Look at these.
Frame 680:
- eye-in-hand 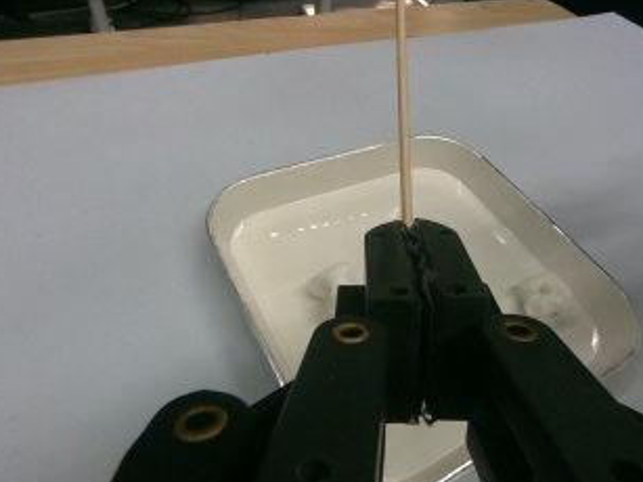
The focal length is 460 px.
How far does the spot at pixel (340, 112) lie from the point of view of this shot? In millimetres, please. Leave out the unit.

291

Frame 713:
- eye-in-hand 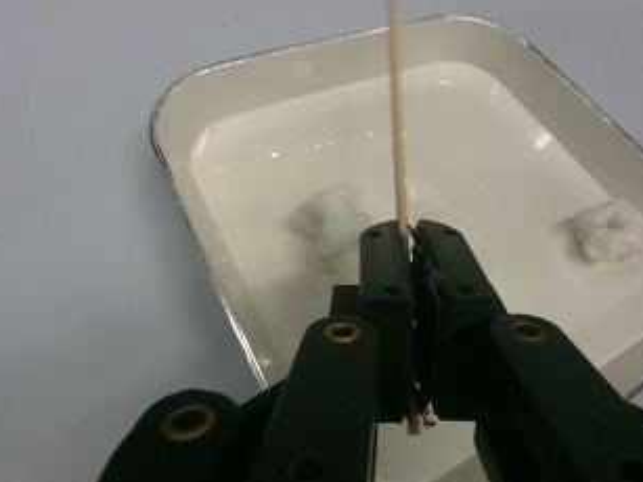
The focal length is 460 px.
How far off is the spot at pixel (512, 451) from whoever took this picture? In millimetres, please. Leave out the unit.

62

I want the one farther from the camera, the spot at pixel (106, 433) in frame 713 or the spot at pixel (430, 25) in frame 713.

spot at pixel (430, 25) in frame 713

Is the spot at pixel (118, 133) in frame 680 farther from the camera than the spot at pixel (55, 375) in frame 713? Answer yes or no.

Yes

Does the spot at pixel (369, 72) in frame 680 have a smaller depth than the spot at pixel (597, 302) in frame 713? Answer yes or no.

No

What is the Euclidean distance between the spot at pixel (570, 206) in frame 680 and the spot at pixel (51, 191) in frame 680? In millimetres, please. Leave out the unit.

272

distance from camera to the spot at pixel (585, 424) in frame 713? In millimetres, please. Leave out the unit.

49

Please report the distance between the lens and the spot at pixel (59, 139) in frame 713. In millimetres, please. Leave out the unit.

163

